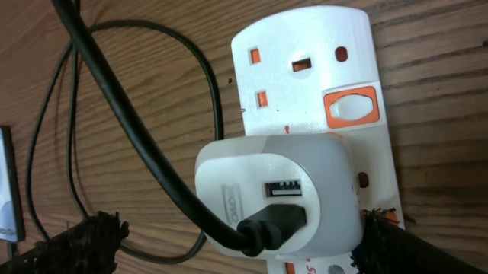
Prompt: Which side of the orange switch at pixel (351, 106) needs a block so the charger at pixel (128, 114) can't slide sideways into it, right or left, from the camera's view?
Response: Left.

Prompt: After a quarter turn to the left, which edge would the orange switch at pixel (351, 106) be closer to, the top or bottom?
Response: Top.

Prompt: Would the orange switch at pixel (351, 106) need a longer hook than the charger at pixel (128, 114) to pull it in to the camera?
Response: Yes.

Prompt: If a person looks straight into the lens, is the white adapter at pixel (328, 183) on their right side relative to the charger at pixel (128, 114)?
Response: No.

Prompt: To centre the white adapter at pixel (328, 183) in the next shot, should the wrist yaw left or right?
Response: Right.

